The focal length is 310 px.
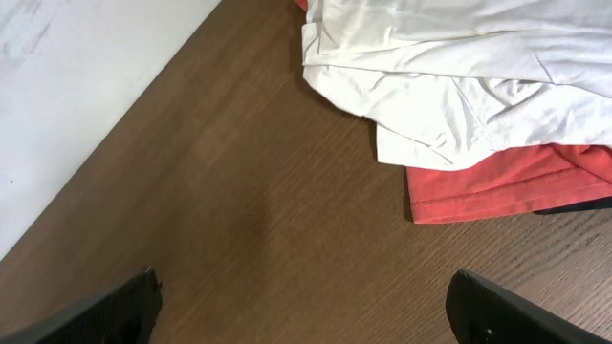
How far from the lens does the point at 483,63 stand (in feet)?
0.76

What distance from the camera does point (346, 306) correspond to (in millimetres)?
256

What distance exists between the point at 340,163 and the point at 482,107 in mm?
121

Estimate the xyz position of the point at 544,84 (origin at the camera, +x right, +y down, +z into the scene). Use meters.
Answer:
(0.173, -0.062, 0.221)

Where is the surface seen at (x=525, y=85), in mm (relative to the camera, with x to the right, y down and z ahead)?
(162, -62, 224)

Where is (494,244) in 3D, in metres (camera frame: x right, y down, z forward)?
(0.144, 0.055, 0.232)

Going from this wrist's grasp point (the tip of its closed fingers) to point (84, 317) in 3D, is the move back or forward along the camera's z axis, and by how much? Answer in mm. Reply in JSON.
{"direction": "back", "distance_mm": 32}

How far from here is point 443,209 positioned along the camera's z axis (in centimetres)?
24.5

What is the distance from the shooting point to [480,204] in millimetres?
237

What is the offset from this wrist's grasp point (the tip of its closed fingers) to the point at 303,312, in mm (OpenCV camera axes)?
(1, 88, 172)

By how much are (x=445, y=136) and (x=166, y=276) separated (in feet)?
0.98

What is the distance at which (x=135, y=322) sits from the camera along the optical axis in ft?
0.27

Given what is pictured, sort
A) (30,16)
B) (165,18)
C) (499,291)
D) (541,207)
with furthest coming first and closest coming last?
(165,18) > (30,16) > (541,207) > (499,291)

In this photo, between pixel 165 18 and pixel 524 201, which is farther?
pixel 165 18

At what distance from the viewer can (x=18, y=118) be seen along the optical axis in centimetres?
31.1

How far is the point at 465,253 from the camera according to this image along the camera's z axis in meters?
0.24

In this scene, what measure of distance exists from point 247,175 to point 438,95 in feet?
0.62

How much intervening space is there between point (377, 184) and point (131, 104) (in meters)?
0.32

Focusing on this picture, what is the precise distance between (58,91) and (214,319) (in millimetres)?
282

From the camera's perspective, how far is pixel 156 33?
347 millimetres

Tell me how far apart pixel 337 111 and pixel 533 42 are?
15.8 cm

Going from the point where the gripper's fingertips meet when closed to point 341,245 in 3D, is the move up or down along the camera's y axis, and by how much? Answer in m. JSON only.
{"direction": "down", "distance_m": 0.029}

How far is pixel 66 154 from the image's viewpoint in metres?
0.37

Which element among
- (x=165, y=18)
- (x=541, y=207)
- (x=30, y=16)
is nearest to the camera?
(x=541, y=207)

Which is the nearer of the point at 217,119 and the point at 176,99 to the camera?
the point at 217,119

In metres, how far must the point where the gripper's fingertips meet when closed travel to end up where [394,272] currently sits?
0.18
